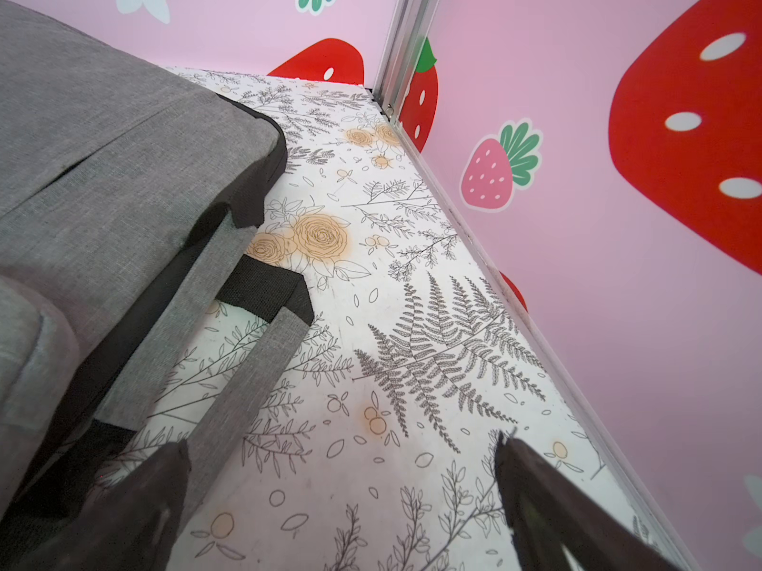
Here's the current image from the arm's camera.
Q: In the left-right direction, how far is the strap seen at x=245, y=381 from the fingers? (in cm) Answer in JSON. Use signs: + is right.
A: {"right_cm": -4.6}
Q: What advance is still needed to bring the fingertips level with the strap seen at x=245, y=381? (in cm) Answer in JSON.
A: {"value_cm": 5.4}
